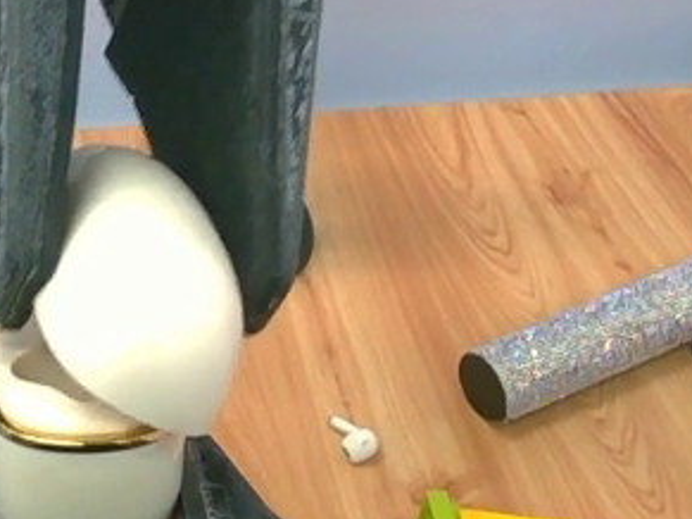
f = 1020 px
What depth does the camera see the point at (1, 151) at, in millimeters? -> 104 mm
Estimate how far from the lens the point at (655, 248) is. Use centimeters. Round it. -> 66 cm
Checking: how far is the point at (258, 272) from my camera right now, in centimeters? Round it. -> 12 cm
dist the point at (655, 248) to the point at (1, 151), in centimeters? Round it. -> 60 cm
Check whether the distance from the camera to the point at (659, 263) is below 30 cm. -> no
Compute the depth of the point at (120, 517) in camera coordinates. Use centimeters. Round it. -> 10 cm
